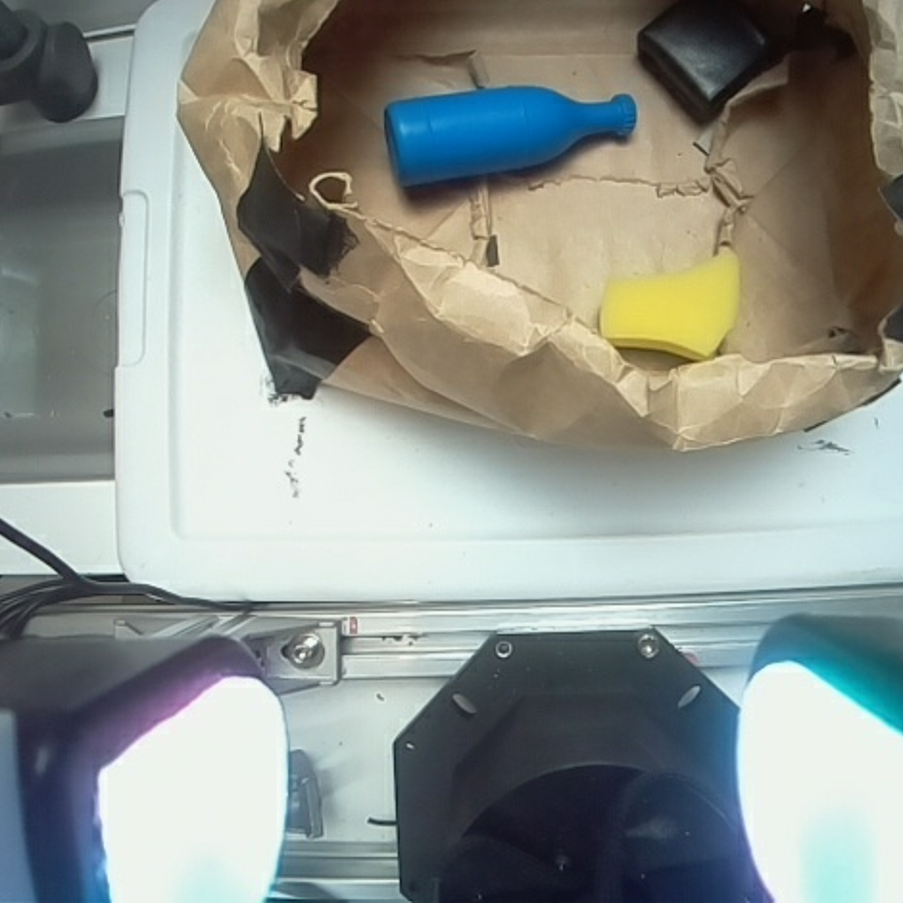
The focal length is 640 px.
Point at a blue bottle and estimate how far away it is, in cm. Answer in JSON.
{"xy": [506, 133], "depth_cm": 25.9}
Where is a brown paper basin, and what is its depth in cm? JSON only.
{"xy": [485, 308], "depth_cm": 16.8}
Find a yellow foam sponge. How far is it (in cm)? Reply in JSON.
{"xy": [673, 308], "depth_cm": 25.5}
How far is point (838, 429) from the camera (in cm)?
27.8
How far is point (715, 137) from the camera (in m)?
0.278
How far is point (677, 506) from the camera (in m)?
0.278
